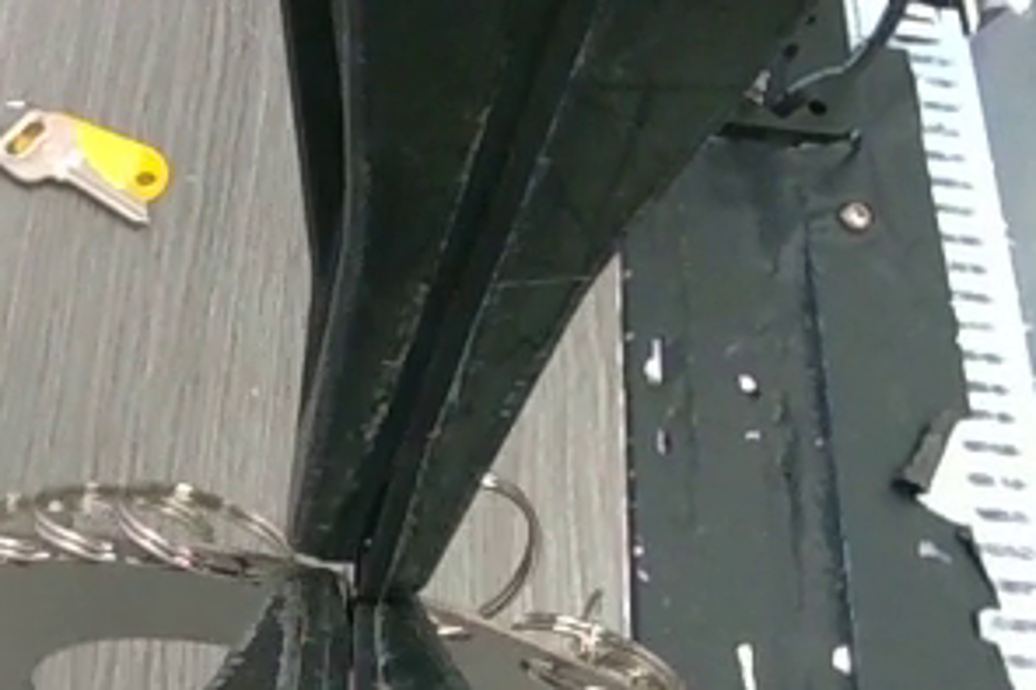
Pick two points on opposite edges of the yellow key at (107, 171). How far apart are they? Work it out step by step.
Physical span ≈ 5.3 cm
Edge pixels: (4, 133), (165, 192)
Apparent span = √((165 - 4)² + (192 - 133)²) = 171 px
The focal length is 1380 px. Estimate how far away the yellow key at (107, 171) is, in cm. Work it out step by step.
Depth = focal length × physical span / apparent span = 1380 × 5.3 / 171 = 42.8 cm
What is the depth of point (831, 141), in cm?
45.3
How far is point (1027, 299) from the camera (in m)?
0.434
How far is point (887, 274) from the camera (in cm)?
43.2
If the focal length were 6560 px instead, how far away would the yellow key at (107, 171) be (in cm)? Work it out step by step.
Depth = focal length × physical span / apparent span = 6560 × 5.3 / 171 = 203.3 cm
